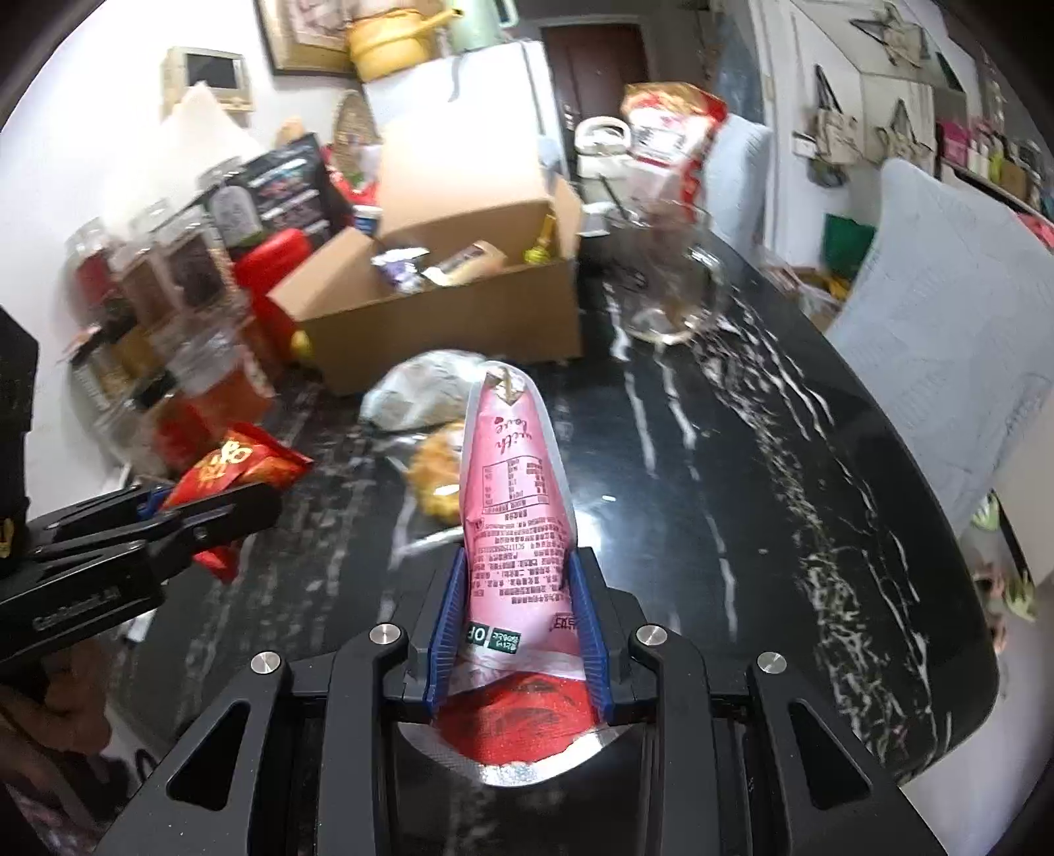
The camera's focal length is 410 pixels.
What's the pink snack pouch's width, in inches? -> roughly 1.4 in
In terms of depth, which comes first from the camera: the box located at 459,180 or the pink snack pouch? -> the pink snack pouch
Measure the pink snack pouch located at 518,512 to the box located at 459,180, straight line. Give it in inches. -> roughly 19.5 in
